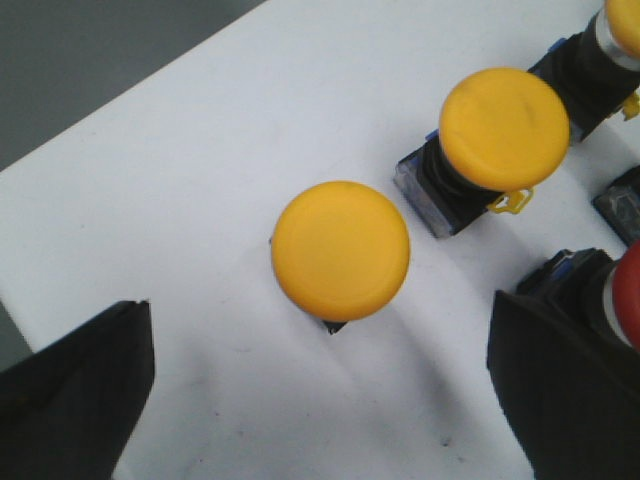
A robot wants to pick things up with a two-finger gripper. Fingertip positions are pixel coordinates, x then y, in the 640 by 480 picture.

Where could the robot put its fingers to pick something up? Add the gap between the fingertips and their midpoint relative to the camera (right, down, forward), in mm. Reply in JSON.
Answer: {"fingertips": [[252, 220], [418, 305]], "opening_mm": 60, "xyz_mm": [4, 14, 159]}

